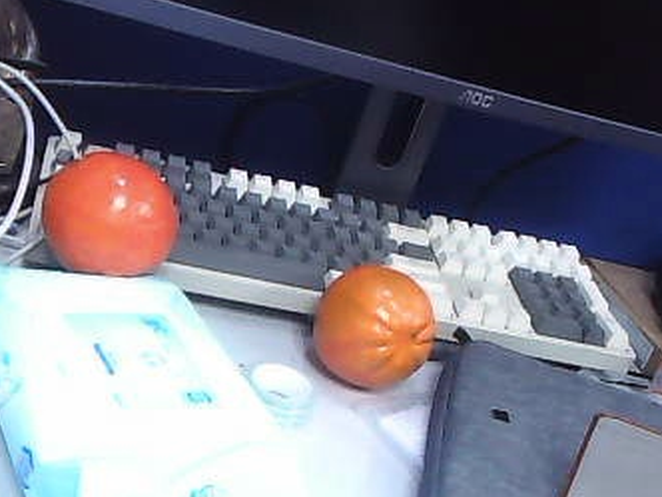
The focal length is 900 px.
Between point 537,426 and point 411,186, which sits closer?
point 537,426

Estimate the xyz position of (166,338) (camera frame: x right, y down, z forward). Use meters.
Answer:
(-0.086, 0.047, 0.468)

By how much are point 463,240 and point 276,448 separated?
1.135 feet

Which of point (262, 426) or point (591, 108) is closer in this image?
point (262, 426)

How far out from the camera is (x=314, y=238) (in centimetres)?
64.7

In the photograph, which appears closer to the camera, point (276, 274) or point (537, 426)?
point (537, 426)

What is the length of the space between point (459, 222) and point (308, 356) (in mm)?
222

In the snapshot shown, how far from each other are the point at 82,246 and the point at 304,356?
0.525ft

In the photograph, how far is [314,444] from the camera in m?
0.497

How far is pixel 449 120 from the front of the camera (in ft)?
2.470

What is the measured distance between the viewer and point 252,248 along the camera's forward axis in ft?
2.005

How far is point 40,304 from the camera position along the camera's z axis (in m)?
0.455

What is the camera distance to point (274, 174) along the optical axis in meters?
0.757

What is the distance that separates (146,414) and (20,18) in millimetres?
305

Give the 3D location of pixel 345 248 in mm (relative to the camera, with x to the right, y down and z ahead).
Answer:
(11, 0, 649)

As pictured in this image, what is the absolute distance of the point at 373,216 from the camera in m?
0.702

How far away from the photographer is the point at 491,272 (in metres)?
0.701

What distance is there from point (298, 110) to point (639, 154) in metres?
0.302

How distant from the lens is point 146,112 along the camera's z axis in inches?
27.89

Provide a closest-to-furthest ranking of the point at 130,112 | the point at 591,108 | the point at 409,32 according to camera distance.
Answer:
the point at 409,32, the point at 591,108, the point at 130,112

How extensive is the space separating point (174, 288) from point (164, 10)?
16.2cm

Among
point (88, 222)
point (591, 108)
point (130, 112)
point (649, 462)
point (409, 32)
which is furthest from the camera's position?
point (130, 112)

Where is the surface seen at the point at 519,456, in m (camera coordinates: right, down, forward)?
(0.104, 0.115, 0.499)
